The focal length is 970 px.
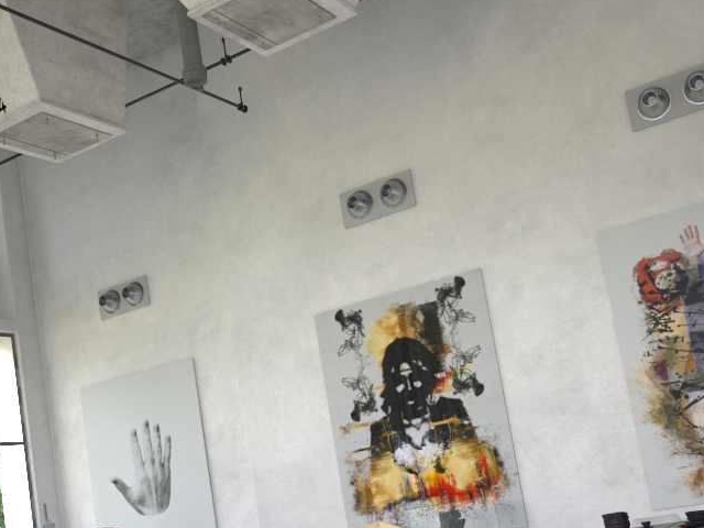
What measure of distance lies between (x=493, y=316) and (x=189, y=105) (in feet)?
19.9

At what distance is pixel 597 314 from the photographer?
1050 cm

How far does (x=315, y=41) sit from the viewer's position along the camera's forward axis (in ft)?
42.5

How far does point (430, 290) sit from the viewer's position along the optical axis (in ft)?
38.0

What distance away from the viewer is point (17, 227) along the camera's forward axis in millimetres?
15983

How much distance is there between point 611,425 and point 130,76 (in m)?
9.21

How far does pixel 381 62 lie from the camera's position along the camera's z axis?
40.6ft

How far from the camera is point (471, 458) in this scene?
11.0 meters

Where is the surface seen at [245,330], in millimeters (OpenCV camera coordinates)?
(-1428, 899, 12977)

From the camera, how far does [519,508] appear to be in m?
10.6

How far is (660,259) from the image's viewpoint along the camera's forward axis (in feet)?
33.5

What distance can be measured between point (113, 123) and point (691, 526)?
7104mm

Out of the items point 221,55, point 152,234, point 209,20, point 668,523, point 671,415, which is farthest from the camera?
point 152,234

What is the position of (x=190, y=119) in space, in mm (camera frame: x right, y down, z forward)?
(-2369, -2103, 14542)

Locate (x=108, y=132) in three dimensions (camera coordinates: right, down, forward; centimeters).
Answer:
(-265, -141, 1076)

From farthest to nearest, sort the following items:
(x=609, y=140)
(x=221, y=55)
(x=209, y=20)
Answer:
(x=221, y=55) > (x=609, y=140) > (x=209, y=20)

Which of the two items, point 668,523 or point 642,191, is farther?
point 642,191

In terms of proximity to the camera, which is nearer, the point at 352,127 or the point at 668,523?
the point at 668,523

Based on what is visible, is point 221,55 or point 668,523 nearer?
point 668,523

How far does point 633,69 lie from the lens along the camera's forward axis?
1068 cm

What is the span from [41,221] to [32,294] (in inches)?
47.1

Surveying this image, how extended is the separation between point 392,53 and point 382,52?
151 millimetres

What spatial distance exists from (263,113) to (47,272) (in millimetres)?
4995
